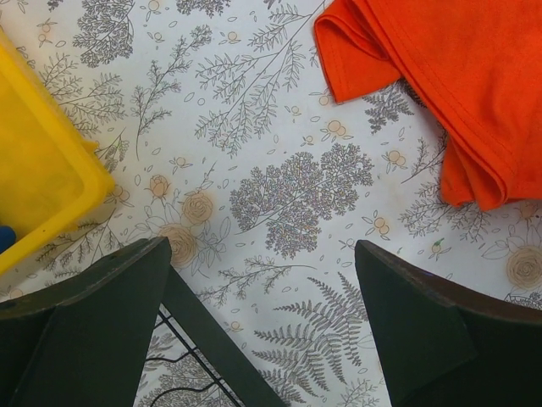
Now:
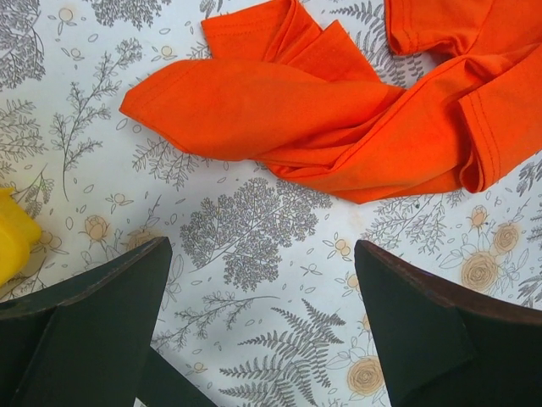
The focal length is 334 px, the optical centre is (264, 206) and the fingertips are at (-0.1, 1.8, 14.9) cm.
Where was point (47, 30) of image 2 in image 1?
[138, 18]
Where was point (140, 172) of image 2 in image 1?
[200, 139]
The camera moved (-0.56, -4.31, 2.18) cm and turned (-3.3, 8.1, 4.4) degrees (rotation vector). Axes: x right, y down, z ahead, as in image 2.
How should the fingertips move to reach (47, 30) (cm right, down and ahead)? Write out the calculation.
In image 1: (138, 18)
Lens distortion: small
With the camera's turn undone = (138, 18) rotated by (3.3, -8.1, -4.4) degrees = (58, -10)
Parallax in y = -10 - 30 = -40 px
Pixels from centre = -10 - 206 = -216 px
Depth = (focal length × move down - pixels from centre × move ahead) / parallax = (334 × (-4.31) - (-216) × 2.18) / (-40) = (-1439.54 - (-470.88)) / (-40) = -968.66 / (-40) = 24.2 cm
Right of the camera ≈ -16.0 cm
Down from the camera ≈ -12.9 cm
Offset = (right, down, depth) - fingertips = (-16.0, -12.9, 24.2) - (-0.1, 1.8, 14.9) = (-15.9, -14.7, 9.3) cm
Between the fingers? no
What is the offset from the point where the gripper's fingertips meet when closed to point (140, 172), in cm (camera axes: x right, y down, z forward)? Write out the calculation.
In image 1: (200, 139)
Lens distortion: small
With the camera's turn undone = (200, 139) rotated by (3.3, -8.1, -4.4) degrees = (142, 123)
Parallax in y = 123 - 172 = -49 px
Pixels from centre = 123 - 206 = -83 px
Depth = (focal length × move down - pixels from centre × move ahead) / parallax = (334 × (-4.31) - (-83) × 2.18) / (-49) = (-1439.54 - (-180.94)) / (-49) = -1258.6 / (-49) = 25.7 cm
Right of the camera = (x - centre x) × depth / focal length = (140 - 264) × 25.7 / 334 = -9.5 cm
Down from the camera = (y - centre y) × depth / focal length = (172 - 206) × 25.7 / 334 = -2.6 cm
Offset = (right, down, depth) - fingertips = (-9.5, -2.6, 25.7) - (-0.1, 1.8, 14.9) = (-9.4, -4.4, 10.8) cm
Between the fingers? no
